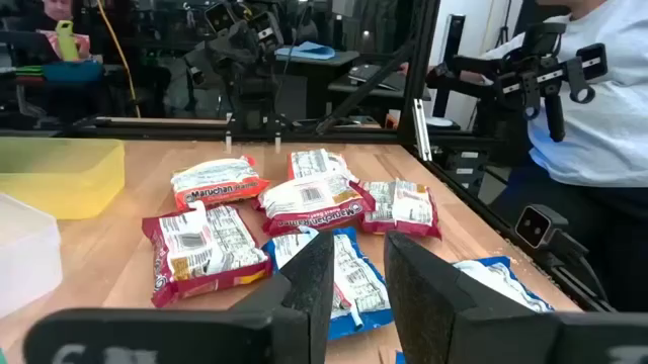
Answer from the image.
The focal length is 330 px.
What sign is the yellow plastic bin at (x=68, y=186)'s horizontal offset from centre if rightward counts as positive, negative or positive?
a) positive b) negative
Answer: b
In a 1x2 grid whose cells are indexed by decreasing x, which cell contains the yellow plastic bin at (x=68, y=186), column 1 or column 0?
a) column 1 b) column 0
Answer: a
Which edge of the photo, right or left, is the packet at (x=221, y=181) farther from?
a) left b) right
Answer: b
